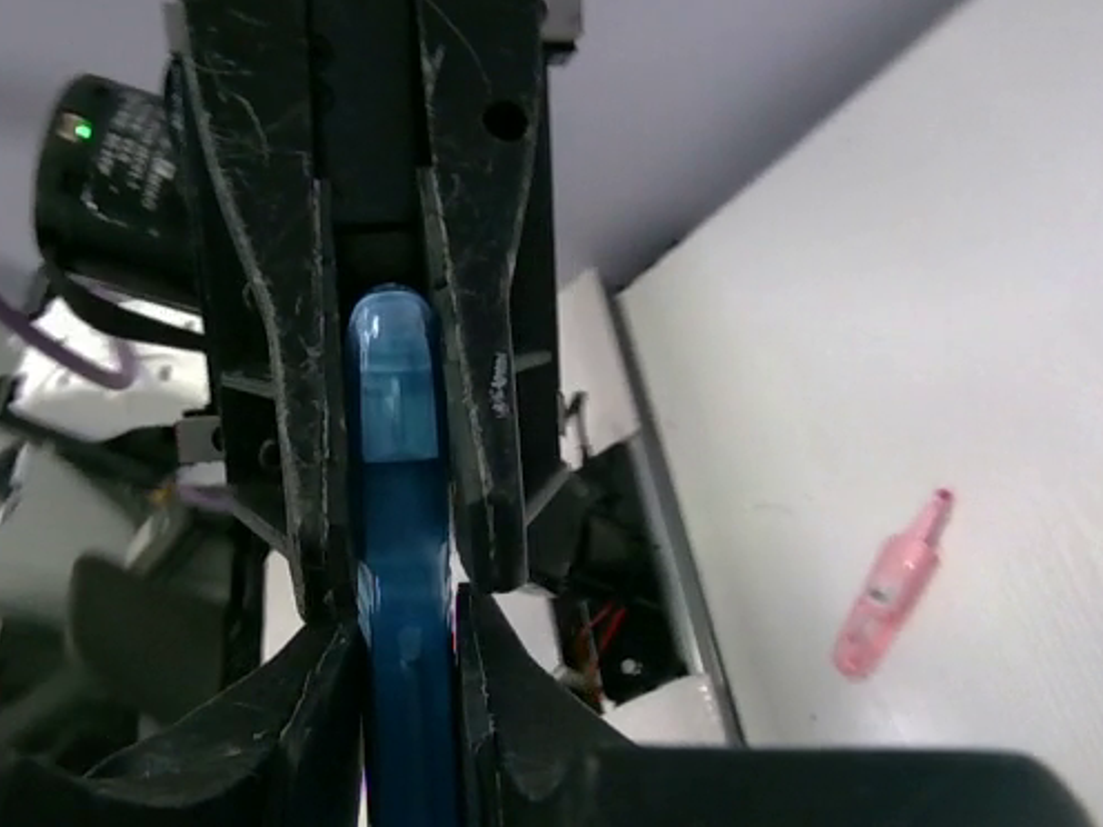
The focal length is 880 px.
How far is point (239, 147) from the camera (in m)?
0.134
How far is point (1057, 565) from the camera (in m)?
0.431
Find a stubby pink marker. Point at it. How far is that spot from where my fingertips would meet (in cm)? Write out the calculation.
Where the fingertips would meet: pixel (414, 595), depth ~ 14.9 cm
Stubby pink marker: pixel (906, 565), depth ~ 48.3 cm
Ahead = object depth - fingertip depth = 48.3 - 14.9 = 33.4 cm
Right of the fingertips ~ 26.1 cm
Down from the fingertips ~ 2.7 cm
Straight-line distance = sqrt(ahead**2 + right**2 + down**2) = sqrt(33.4**2 + 26.1**2 + 2.7**2) = 42.5 cm
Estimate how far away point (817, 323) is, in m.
0.593
